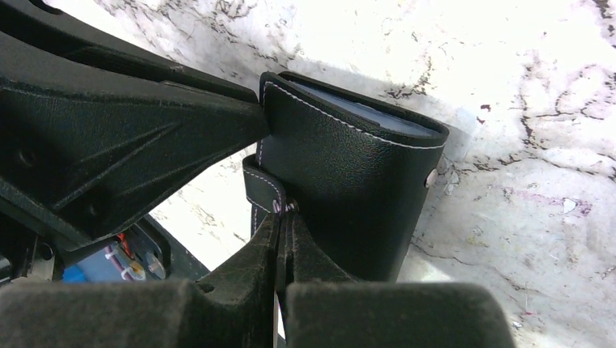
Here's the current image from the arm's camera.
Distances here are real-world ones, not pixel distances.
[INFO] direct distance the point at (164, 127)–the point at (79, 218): 0.04 meters
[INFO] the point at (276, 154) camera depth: 0.15 meters
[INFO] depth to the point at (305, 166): 0.14 meters
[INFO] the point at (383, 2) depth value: 0.11 meters
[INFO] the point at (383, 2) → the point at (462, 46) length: 0.03 meters
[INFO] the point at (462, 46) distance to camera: 0.10 meters
